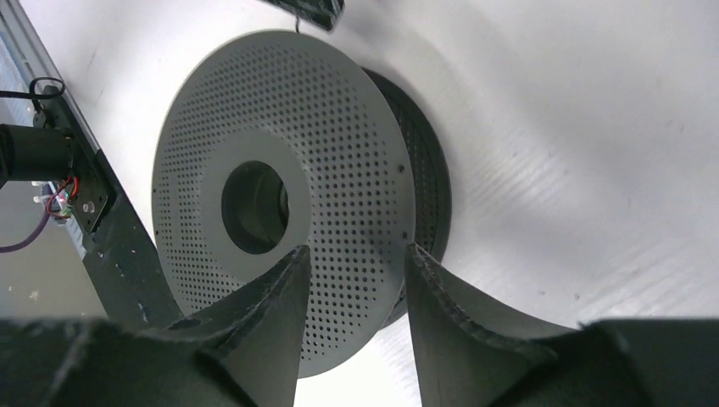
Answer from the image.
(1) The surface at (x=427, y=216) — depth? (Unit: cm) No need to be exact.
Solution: 22 centimetres
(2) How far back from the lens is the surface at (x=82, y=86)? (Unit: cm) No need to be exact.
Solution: 43 centimetres
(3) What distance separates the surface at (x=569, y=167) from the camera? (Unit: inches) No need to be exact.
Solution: 8 inches
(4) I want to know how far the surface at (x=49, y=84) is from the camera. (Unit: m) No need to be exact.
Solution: 0.47 metres
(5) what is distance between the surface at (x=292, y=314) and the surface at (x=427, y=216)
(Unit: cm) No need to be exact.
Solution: 14 centimetres
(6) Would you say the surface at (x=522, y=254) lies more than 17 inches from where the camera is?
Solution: No
